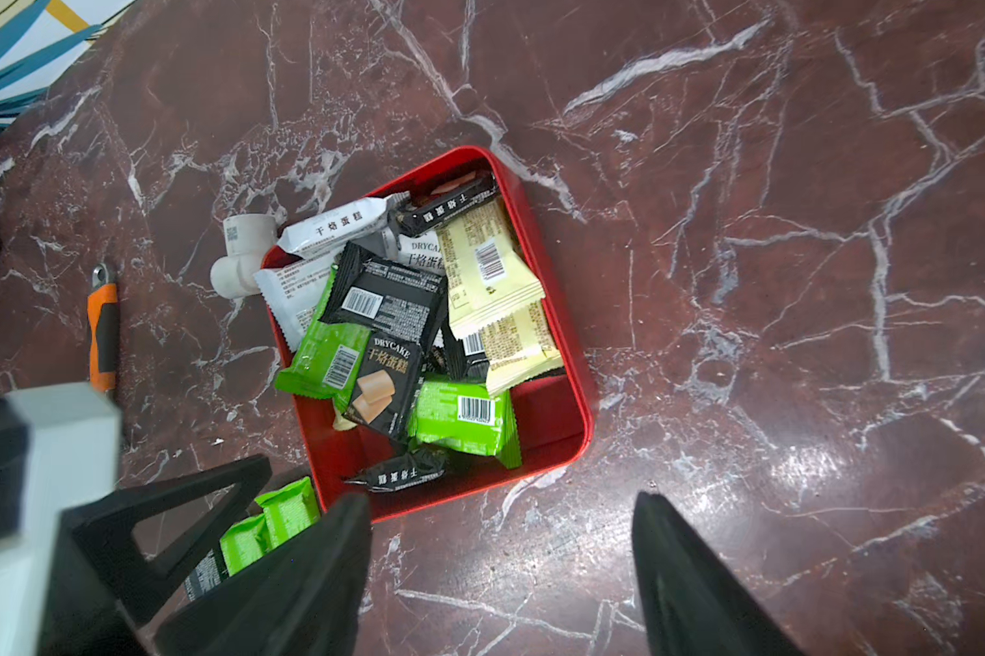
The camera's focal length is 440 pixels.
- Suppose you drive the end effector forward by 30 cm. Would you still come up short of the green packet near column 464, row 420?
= No.
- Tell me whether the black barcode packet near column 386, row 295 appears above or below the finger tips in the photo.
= Above.
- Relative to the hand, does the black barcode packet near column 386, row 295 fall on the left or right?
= left
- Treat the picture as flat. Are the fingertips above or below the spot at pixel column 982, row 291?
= Below.
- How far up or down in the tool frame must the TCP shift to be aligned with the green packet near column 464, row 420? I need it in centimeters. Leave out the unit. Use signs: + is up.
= -12.0
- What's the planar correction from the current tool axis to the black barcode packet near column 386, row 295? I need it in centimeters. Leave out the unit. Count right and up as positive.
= [-7.5, -5.6]
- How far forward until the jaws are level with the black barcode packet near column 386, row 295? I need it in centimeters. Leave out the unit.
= 18.5
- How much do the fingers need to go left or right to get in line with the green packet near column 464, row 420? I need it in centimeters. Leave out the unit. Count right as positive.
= -2.4
